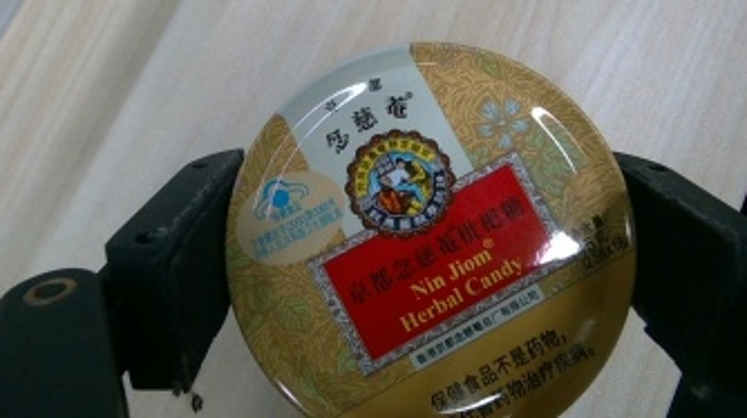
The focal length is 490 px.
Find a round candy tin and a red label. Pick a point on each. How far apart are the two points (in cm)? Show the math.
Round candy tin: at (432, 242), depth: about 7.6 cm
Red label: at (412, 280), depth: about 7.5 cm
Offset across the image: about 0.7 cm
Depth offset = 7.6 - 7.5 = 0.1 cm
Distance = sqrt(offset across the image^2 + depth offset^2) = sqrt(0.7^2 + 0.1^2) = 0.7 cm
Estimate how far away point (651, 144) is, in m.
0.153
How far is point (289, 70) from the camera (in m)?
0.153
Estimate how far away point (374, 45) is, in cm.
15.5
